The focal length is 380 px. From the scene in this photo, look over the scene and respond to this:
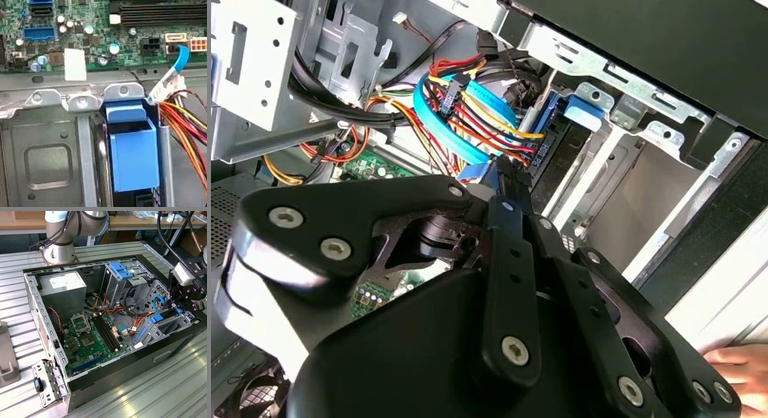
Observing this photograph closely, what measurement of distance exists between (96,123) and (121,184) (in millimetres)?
30

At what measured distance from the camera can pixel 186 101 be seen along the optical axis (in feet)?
1.062

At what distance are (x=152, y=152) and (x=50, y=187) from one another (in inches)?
6.85

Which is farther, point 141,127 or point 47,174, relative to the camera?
point 47,174

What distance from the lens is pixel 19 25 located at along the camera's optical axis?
299 mm

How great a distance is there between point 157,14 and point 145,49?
0.099ft

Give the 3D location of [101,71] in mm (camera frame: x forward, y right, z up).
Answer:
(311, -1, 26)

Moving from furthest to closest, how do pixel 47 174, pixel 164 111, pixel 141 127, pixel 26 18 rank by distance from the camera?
1. pixel 47 174
2. pixel 26 18
3. pixel 164 111
4. pixel 141 127

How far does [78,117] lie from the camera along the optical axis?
169 mm

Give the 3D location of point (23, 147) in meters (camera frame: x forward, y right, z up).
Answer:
(0.319, -0.065, -0.036)

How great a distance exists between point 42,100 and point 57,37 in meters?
0.148

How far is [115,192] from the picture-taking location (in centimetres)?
17.2

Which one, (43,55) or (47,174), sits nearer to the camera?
(43,55)

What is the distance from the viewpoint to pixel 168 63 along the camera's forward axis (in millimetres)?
314

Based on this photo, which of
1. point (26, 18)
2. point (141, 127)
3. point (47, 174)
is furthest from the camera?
point (47, 174)

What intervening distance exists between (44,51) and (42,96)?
0.476ft

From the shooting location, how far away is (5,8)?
298mm

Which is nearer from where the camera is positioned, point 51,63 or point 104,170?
point 104,170

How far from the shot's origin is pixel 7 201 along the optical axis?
31.8 centimetres

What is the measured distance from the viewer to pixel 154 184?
169mm

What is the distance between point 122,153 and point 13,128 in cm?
17.0

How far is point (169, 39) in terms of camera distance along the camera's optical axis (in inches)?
11.95

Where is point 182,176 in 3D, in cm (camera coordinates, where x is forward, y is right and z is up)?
(32.8, 7.1, -6.5)
